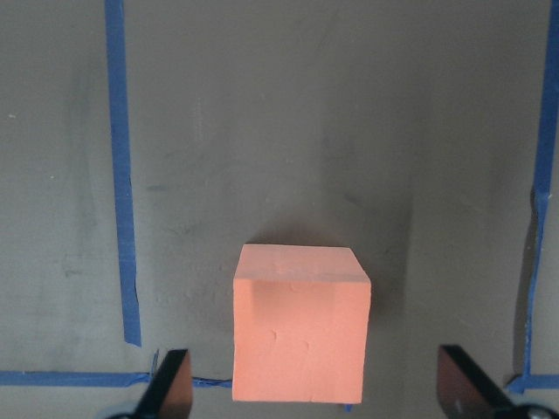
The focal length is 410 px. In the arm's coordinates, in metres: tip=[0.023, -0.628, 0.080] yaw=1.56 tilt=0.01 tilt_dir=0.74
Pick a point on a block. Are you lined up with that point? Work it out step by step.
Block: at (300, 336)
Where the gripper would land: (308, 335)
Offset right in the picture ≈ -0.003 m
Offset up in the picture ≈ 0.000 m
Picture right, in the arm's axes = (cos(yaw), sin(yaw)) = (cos(1.56), sin(1.56)) = (0.011, 1.000)
Picture up, in the arm's axes = (-sin(yaw), cos(yaw)) = (-1.000, 0.011)
Move = offset right · picture right + offset up · picture up = -0.003 · (0.011, 1.000) + 0.000 · (-1.000, 0.011) = (0.000, -0.003) m
Target = tip + move = (0.023, -0.628) + (0.000, -0.003) = (0.023, -0.631) m
Distance to move = √(0.000² + (-0.003)²) = 0.003 m
Lined up (within 0.02 m)? 0.003 < 0.02, so yes
